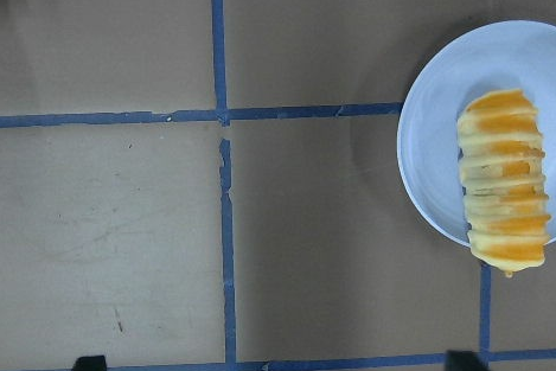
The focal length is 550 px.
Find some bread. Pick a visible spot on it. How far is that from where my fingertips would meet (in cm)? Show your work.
Where the fingertips would meet: at (271, 366), depth ≈ 16.0 cm
Bread: at (507, 217), depth ≈ 44.6 cm
Ahead = object depth - fingertip depth = 44.6 - 16.0 = 28.6 cm
Right of the fingertips ≈ 21.4 cm
Down from the fingertips ≈ -1.8 cm
Distance = sqrt(ahead^2 + right^2 + down^2) = sqrt(28.6^2 + 21.4^2 + (-1.8)^2) = 35.8 cm
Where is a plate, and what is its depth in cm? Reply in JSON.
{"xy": [535, 57], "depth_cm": 48.2}
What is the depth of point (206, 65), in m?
0.48
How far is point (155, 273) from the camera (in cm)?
50.9
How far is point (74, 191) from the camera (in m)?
0.50
